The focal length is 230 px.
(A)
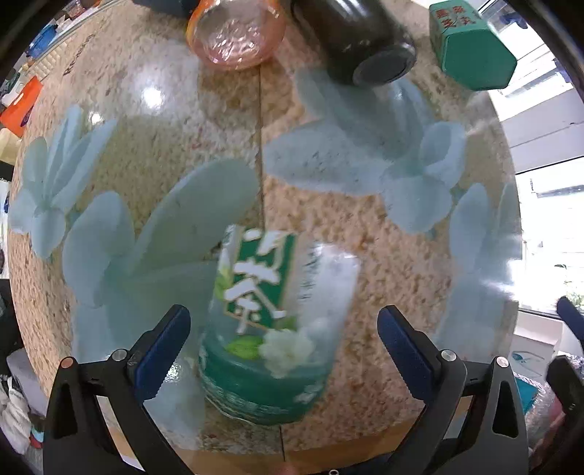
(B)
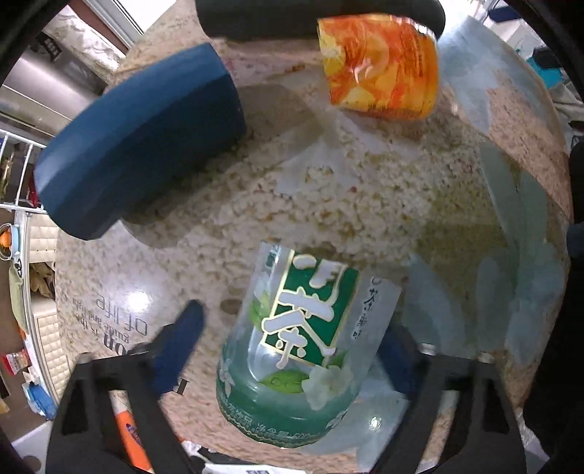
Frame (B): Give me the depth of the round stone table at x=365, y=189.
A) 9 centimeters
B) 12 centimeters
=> B
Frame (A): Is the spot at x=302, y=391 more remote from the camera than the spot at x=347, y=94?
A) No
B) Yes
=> A
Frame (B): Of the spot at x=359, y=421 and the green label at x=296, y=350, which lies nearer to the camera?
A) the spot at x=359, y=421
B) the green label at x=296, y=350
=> B
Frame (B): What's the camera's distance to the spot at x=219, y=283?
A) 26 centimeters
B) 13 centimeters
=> B
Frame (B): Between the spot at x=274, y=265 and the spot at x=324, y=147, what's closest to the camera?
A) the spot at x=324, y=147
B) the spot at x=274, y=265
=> B
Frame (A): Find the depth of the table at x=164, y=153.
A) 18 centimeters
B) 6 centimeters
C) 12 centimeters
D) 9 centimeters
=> C
